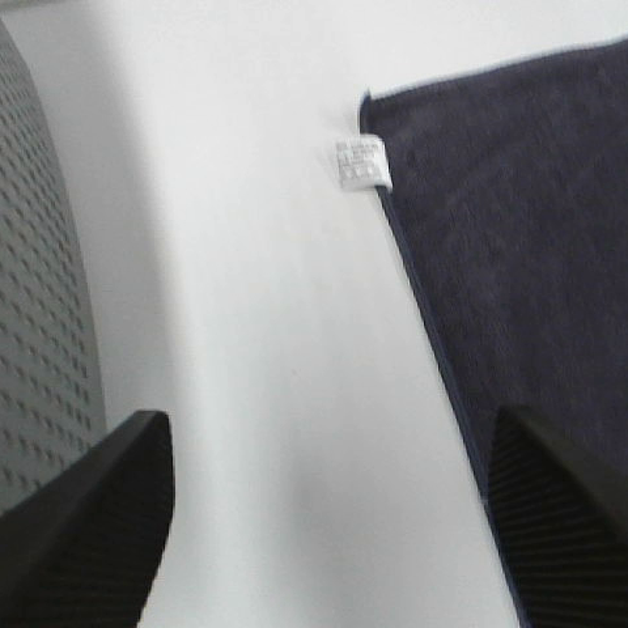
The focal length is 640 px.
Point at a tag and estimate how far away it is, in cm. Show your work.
Position in the image: (363, 160)
Edges: (360, 136), (366, 187)
Span in pixels = √((366 - 360)² + (187 - 136)²) = 51 px
Physical span ≈ 2.8 cm
Distance = focal length × physical span / span in pixels = 640 × 2.8 / 51 = 35.1 cm
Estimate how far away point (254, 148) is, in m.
0.35
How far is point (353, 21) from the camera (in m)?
0.39
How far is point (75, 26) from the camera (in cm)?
38.9
